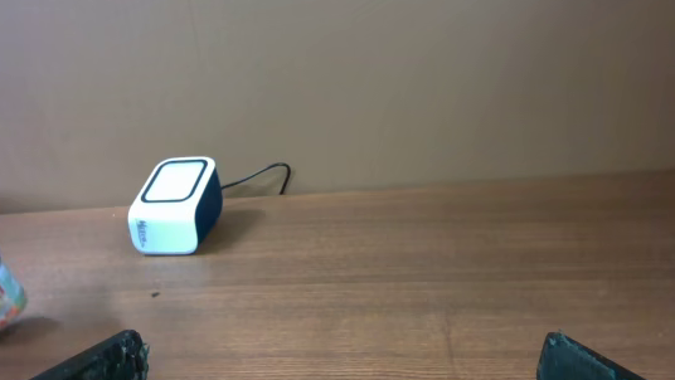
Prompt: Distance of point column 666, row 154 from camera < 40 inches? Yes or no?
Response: Yes.

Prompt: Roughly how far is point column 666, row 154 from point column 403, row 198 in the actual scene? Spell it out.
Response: Sixteen inches.

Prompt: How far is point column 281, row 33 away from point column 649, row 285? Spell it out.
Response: Twenty inches.

